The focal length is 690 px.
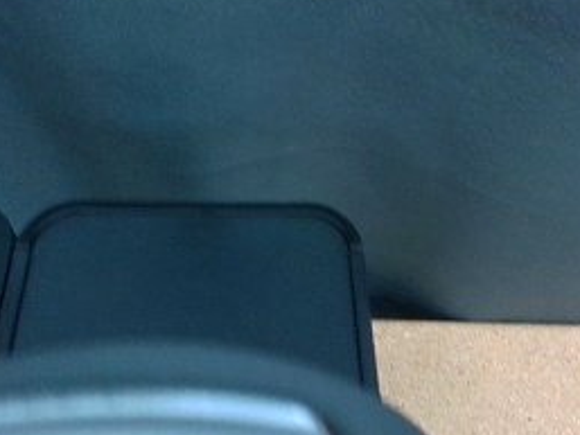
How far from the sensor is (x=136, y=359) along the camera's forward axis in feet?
0.322

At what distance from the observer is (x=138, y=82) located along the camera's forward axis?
1.101ft

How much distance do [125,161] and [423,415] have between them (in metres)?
0.297

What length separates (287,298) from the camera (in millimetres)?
234

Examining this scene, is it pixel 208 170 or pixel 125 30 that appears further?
pixel 208 170

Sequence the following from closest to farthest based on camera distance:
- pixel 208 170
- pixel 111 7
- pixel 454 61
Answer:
1. pixel 111 7
2. pixel 454 61
3. pixel 208 170

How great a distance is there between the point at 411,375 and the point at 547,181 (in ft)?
0.726

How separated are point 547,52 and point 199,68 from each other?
6.24 inches

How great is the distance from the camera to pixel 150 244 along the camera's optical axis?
24.1cm

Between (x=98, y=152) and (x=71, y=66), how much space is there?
2.88 inches

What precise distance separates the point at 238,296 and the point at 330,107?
0.168 m

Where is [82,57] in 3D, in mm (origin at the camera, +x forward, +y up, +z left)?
(324, 75, 97)

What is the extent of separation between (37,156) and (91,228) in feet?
0.647

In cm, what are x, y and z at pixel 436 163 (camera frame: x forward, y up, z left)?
(40.2, 3.2, -8.5)

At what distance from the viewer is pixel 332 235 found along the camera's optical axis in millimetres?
249

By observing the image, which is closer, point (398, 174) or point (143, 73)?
point (143, 73)

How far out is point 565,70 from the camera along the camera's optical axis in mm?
310

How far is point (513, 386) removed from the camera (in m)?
0.545

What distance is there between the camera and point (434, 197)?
434 mm

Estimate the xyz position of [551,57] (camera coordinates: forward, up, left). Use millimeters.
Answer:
(306, 71, -116)

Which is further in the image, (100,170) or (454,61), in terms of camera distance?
(100,170)

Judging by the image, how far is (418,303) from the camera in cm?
57.2

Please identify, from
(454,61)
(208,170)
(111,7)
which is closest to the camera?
(111,7)
